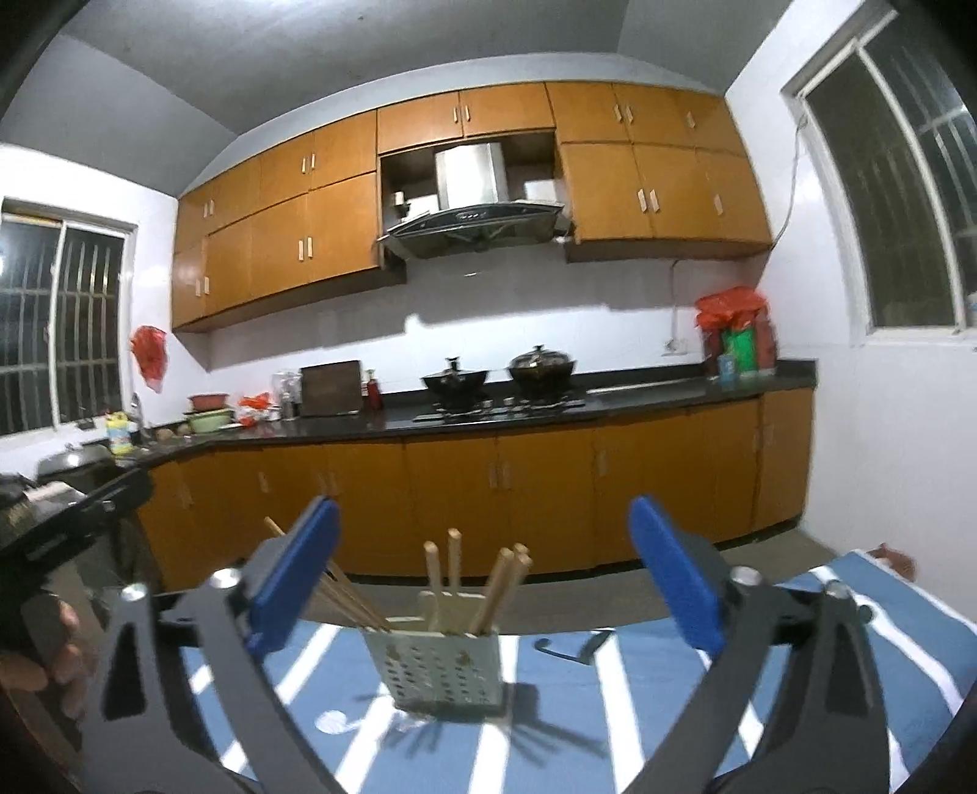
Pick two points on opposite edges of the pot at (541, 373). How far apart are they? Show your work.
Real size ≈ 29.4 cm
Edges: (510, 364), (570, 384)
Apparent size = √((570 - 510)² + (384 - 364)²) = 63 px
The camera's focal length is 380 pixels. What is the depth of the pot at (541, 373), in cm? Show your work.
Depth = focal length × real size / apparent size = 380 × 29.4 / 63 = 177.3 cm
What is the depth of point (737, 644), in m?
0.048
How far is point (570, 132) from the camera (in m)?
1.507
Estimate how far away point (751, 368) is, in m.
1.659
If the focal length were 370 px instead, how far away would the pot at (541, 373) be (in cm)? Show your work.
Depth = focal length × real size / apparent size = 370 × 29.4 / 63 = 172.7 cm
